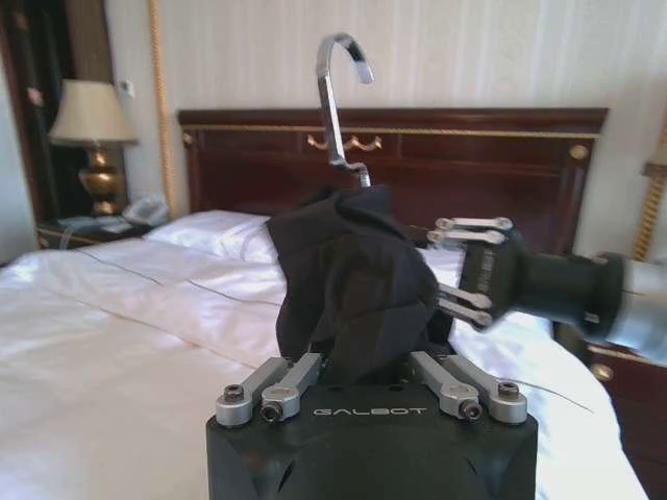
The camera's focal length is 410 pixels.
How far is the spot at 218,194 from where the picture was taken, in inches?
87.5
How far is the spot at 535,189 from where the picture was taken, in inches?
59.8
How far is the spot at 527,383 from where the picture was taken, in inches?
30.3
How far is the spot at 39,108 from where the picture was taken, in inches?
120.2
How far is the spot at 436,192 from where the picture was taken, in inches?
66.6
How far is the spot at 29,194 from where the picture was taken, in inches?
124.6
